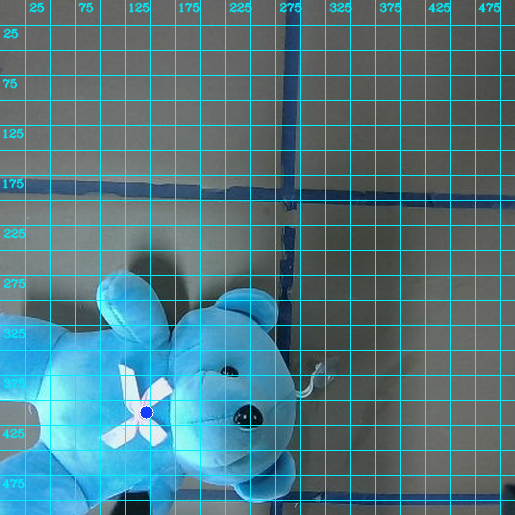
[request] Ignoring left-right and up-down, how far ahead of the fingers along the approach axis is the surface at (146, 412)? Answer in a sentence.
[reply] Moving straight along its axis, the tool tip reaches the level of the surface at (146, 412) after 0.218 m.
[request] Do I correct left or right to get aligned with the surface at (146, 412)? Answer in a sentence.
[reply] To line up with the surface at (146, 412), the gripper must shift left.
